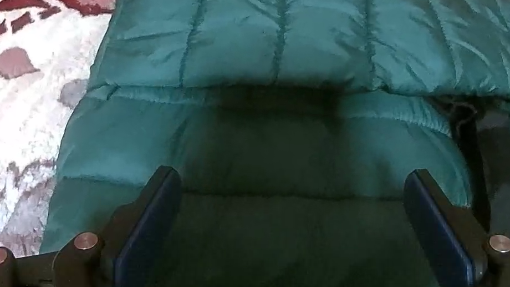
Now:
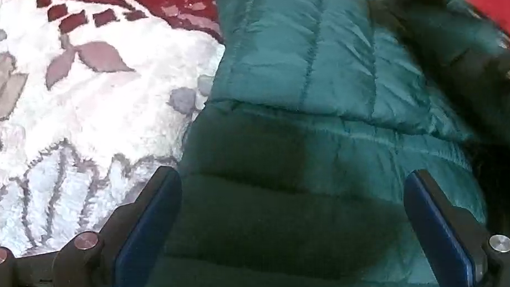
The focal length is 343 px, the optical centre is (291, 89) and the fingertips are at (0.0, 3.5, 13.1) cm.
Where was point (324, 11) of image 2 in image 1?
out of view
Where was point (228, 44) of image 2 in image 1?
[112, 21]
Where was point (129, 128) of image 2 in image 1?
[24, 133]
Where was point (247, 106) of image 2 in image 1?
[124, 90]
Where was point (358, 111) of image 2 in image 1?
[257, 74]
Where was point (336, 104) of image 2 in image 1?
[225, 69]
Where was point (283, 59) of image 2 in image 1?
[163, 26]
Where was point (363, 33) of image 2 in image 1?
out of view
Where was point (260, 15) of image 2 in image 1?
out of view
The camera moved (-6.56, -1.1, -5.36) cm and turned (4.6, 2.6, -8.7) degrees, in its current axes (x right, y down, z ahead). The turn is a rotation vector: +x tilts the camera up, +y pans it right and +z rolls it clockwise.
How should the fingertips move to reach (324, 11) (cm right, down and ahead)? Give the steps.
In image 1: out of view, so can't triangulate
Estimated depth ≈ 25.8 cm
Right of the camera = (x - centre x) * depth / focal length = (324 - 291) * 25.8 / 343 = 2.5 cm
Down from the camera = (y - centre y) * depth / focal length = (11 - 89) * 25.8 / 343 = -5.9 cm
From the fingertips = (right, down, depth) - fingertips = (2.5, -5.9, 25.8) - (0.0, 3.5, 13.1) = (2.5, -9.4, 12.7) cm
Between the fingers? no
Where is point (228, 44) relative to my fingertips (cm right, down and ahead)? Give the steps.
In image 1: (112, 21)
Lens distortion: too large to triangulate
Estimated depth ≈ 23.0 cm
Right of the camera = (x - centre x) * depth / focal length = (228 - 291) * 23.0 / 343 = -4.2 cm
Down from the camera = (y - centre y) * depth / focal length = (44 - 89) * 23.0 / 343 = -3.0 cm
From the fingertips = (right, down, depth) - fingertips = (-4.2, -3.0, 23.0) - (0.0, 3.5, 13.1) = (-4.2, -6.5, 9.9) cm
Between the fingers? no
